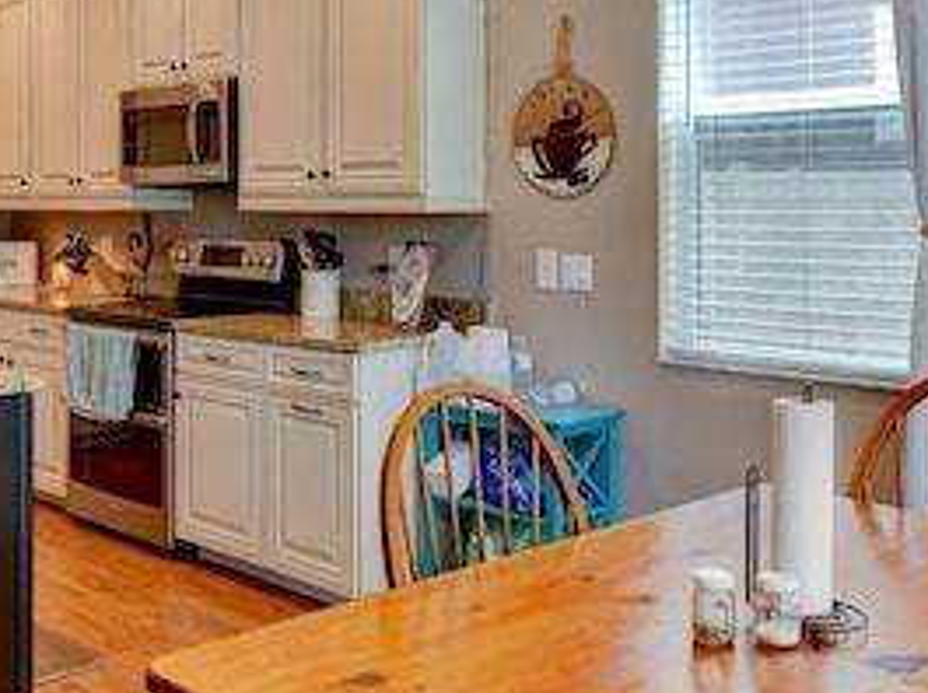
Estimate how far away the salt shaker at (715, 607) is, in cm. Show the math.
Opposite edges: (715, 568), (715, 648)
Actual size ≈ 9.9 cm
Size in the image = 648 - 568 = 80 px
Focal length ≈ 1230 px
Depth = focal length · actual size / size in the image = 1230 · 9.9 / 80 = 152.2 cm
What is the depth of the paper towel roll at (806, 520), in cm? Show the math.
Opposite edges: (806, 395), (804, 615)
Actual size ≈ 27.9 cm
Size in the image = √((806 - 804)² + (615 - 395)²) = 220 px
Depth = focal length · actual size / size in the image = 1230 · 27.9 / 220 = 156.0 cm
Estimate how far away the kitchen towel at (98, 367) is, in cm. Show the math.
Opposite edges: (102, 327), (102, 421)
Actual size ≈ 36.0 cm
Size in the image = 421 - 327 = 94 px
Depth = focal length · actual size / size in the image = 1230 · 36.0 / 94 = 471.1 cm
